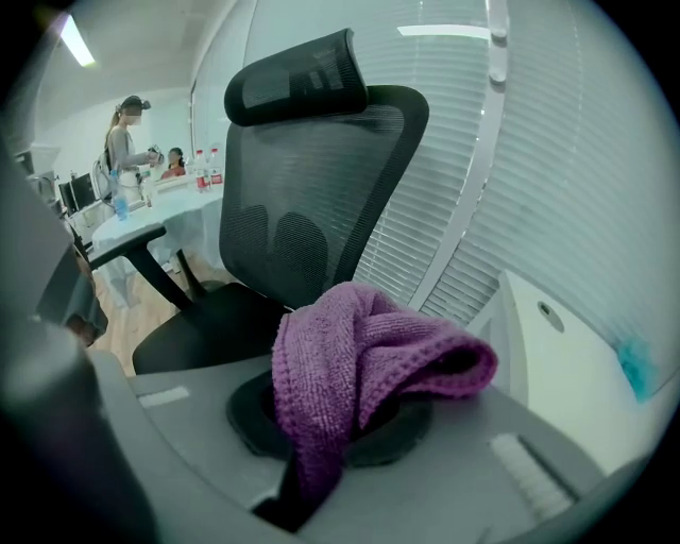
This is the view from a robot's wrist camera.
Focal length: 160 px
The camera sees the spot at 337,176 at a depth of 0.243 m.
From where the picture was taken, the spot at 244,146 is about 0.309 m away.
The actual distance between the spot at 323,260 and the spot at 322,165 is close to 0.174 m.
